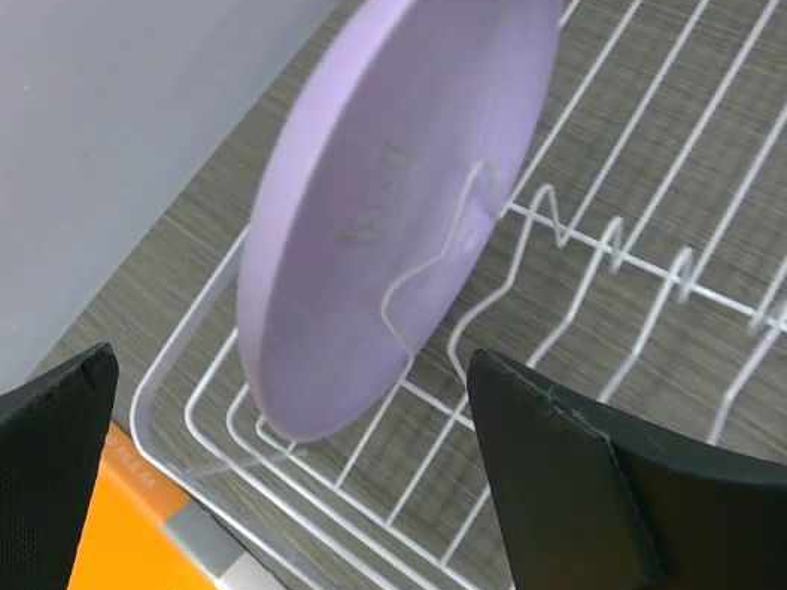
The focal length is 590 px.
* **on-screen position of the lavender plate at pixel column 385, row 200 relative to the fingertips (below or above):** above
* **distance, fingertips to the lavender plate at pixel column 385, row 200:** 0.10 meters
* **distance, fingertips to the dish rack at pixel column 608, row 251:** 0.22 meters
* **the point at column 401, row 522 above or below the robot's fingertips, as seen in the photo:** below
